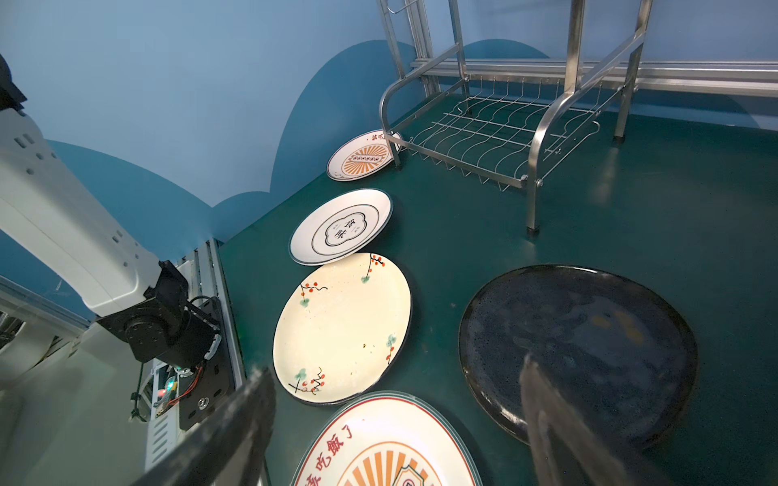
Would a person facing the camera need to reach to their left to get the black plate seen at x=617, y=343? yes
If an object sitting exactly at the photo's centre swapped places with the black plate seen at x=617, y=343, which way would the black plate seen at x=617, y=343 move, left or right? left
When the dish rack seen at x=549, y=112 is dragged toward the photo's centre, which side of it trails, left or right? right
